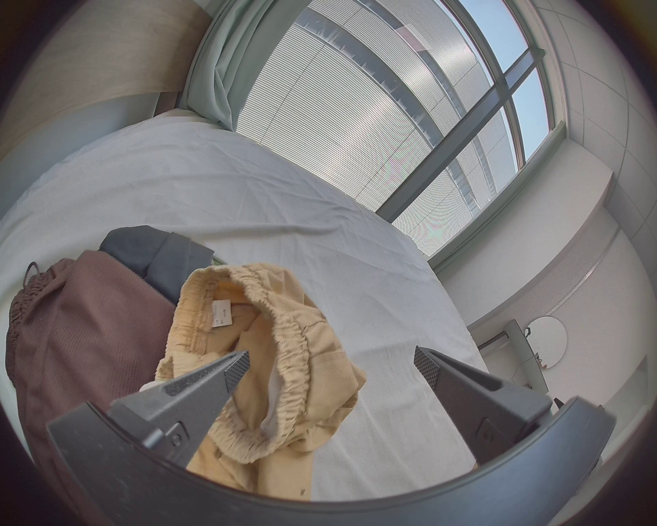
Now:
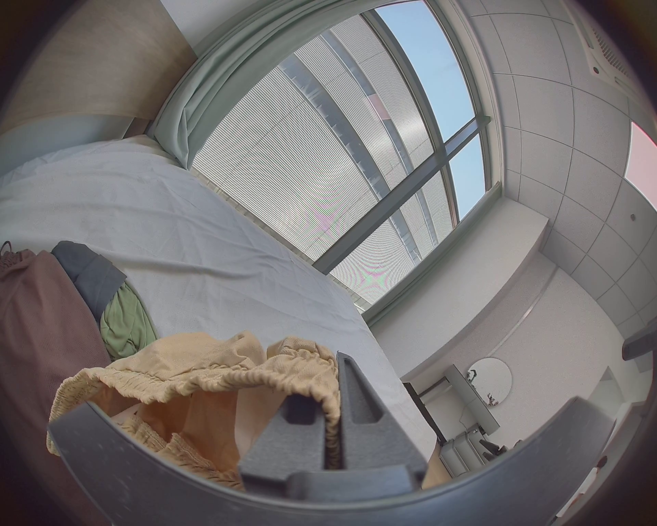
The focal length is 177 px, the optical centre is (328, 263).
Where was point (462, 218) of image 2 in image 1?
[527, 159]
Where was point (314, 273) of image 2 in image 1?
[382, 222]
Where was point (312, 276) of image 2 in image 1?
[381, 225]
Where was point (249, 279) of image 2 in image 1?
[333, 233]
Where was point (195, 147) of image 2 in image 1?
[237, 106]
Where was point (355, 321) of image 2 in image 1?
[426, 271]
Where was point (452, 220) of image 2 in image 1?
[518, 161]
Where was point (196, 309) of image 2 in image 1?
[297, 272]
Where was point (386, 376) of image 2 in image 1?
[460, 329]
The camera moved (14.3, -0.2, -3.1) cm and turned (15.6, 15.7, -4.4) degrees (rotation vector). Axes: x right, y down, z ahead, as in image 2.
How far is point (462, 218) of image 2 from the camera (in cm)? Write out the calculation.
In image 1: (527, 159)
Lens distortion: too large to triangulate
Depth by eye: about 199.8 cm
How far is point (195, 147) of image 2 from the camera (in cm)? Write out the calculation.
In image 1: (237, 106)
Lens distortion: too large to triangulate
Depth by eye: about 69.8 cm
